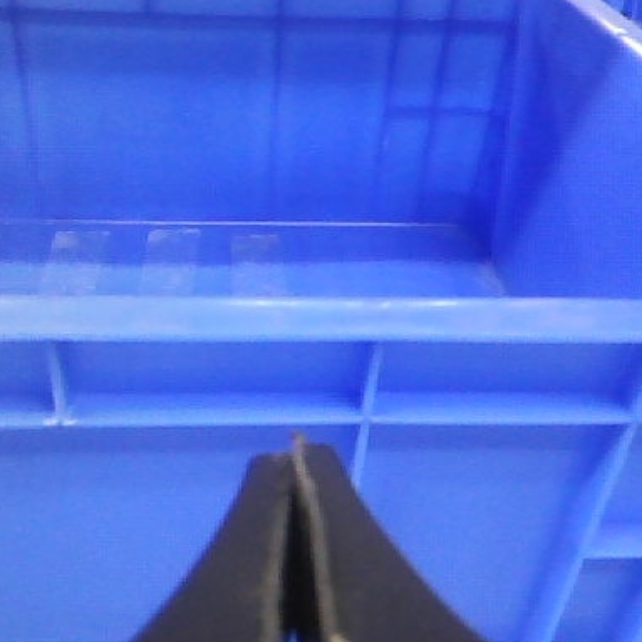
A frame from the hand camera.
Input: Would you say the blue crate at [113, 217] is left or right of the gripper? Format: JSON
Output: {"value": "left"}
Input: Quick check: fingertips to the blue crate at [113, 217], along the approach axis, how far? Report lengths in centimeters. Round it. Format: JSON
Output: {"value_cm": 37}
